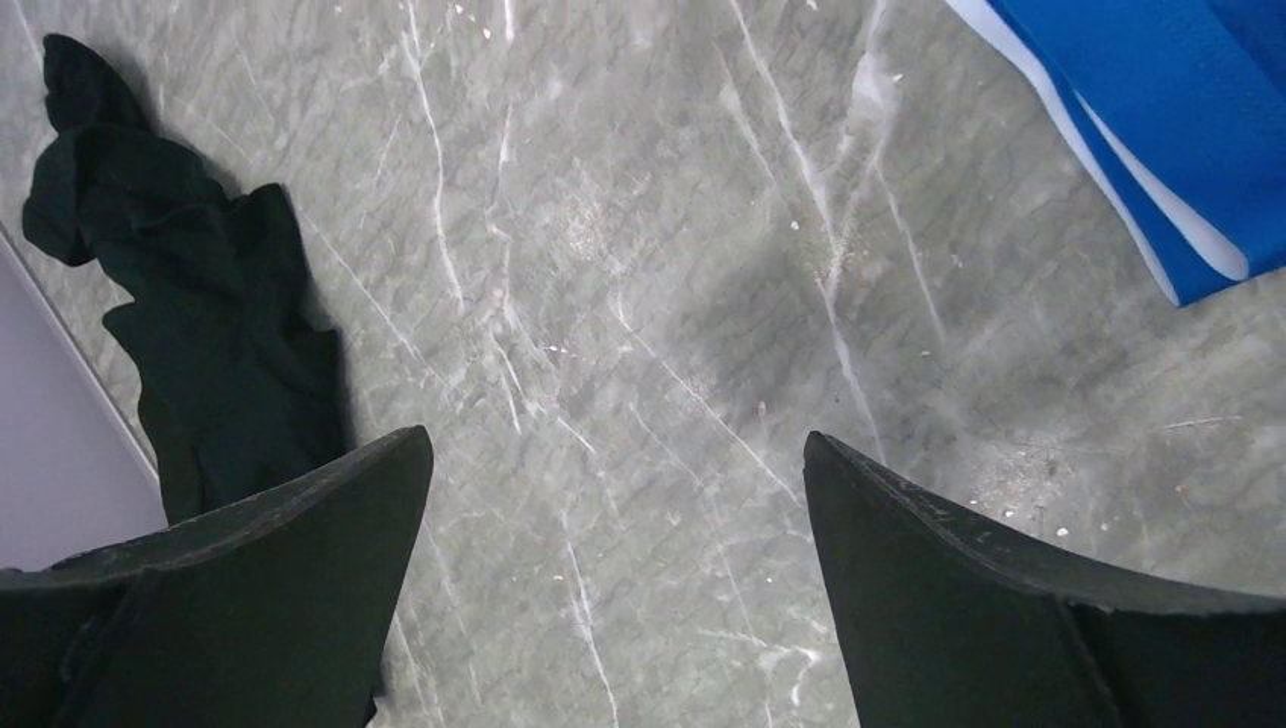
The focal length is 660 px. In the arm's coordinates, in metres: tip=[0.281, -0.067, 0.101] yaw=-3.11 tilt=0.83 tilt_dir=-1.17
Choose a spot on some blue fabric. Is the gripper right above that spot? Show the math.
Blue fabric: pixel (1171, 64)
Going straight down, the gripper lands at: (720, 387)
Gap right in the picture ≈ 0.118 m
Gap up in the picture ≈ 0.092 m
Picture right, in the arm's axes = (cos(yaw), sin(yaw)) = (cos(-3.11), sin(-3.11)) = (-1.000, -0.032)
Picture up, in the arm's axes = (-sin(yaw), cos(yaw)) = (0.032, -1.000)
Move = gap right · picture right + gap up · picture up = 0.118 · (-1.000, -0.032) + 0.092 · (0.032, -1.000) = (-0.115, -0.096) m
Goal = tip + move = (0.281, -0.067) + (-0.115, -0.096) = (0.166, -0.163) m
Length of the move = √((-0.115)² + (-0.096)²) = 0.150 m
Lined up (within 0.02 m)? 0.150 ≥ 0.02, so no
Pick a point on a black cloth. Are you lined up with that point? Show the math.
Black cloth: pixel (126, 208)
Going straight down, the gripper lands at: (720, 387)
Gap right in the picture ≈ -0.279 m
Gap up in the picture ≈ 0.070 m
Picture right, in the arm's axes = (cos(yaw), sin(yaw)) = (cos(-3.11), sin(-3.11)) = (-1.000, -0.032)
Picture up, in the arm's axes = (-sin(yaw), cos(yaw)) = (0.032, -1.000)
Move = gap right · picture right + gap up · picture up = -0.279 · (-1.000, -0.032) + 0.070 · (0.032, -1.000) = (0.281, -0.061) m
Goal = tip + move = (0.281, -0.067) + (0.281, -0.061) = (0.562, -0.128) m
Length of the move = √(0.281² + (-0.061)²) = 0.288 m
Lined up (within 0.02 m)? 0.288 ≥ 0.02, so no
